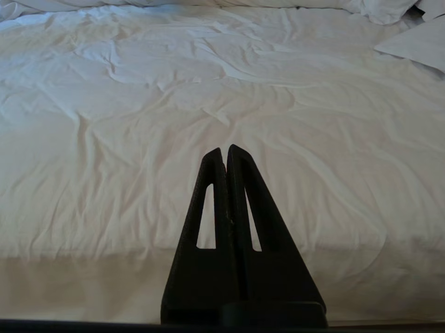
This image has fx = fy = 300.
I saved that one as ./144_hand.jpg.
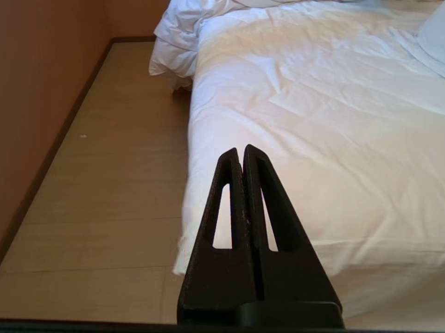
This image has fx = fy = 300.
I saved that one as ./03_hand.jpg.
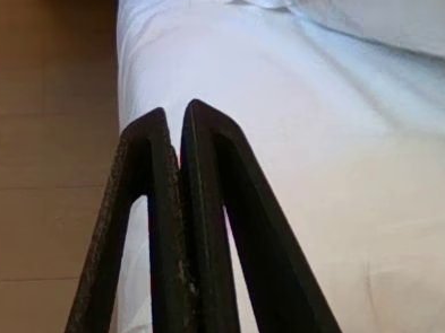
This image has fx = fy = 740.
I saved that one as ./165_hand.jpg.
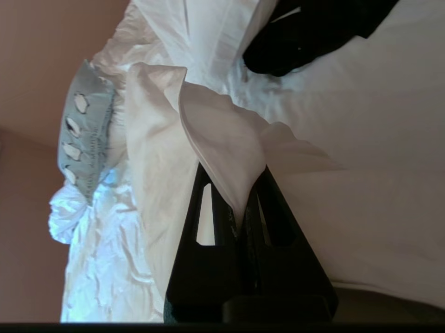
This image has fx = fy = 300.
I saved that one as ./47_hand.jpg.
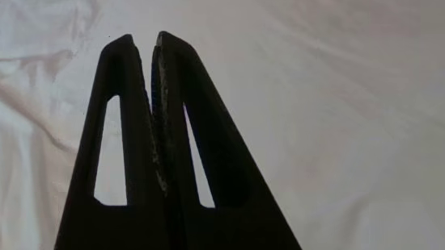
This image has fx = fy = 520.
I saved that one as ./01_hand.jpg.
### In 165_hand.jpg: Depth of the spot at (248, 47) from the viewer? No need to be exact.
Its depth is about 0.61m.

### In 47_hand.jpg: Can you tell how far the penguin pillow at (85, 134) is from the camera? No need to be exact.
That's 1.20m.

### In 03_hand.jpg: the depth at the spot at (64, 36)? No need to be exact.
Estimated at 1.59m.

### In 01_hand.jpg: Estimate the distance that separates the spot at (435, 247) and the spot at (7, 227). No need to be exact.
It comes to 0.44m.

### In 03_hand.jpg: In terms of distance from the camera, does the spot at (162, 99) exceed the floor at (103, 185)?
Yes

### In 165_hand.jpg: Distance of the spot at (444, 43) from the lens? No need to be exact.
Estimated at 0.56m.

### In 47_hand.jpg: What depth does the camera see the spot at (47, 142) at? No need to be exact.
Maybe 2.83m.

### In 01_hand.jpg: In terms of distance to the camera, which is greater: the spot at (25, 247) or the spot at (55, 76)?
The spot at (55, 76).

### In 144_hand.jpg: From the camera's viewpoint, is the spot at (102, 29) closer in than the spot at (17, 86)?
No

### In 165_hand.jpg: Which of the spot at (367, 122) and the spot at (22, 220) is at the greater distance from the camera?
It's the spot at (22, 220).

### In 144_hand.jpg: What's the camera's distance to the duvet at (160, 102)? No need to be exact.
Depth: 0.66m.

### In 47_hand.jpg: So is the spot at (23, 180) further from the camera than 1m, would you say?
Yes

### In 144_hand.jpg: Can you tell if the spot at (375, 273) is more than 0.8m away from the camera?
No

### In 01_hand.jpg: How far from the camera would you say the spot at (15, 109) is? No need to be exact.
Depth: 0.67m.

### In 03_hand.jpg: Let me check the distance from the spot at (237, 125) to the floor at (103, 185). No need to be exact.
About 0.89m.

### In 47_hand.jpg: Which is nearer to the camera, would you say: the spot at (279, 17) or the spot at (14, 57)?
The spot at (279, 17) is nearer the lens.

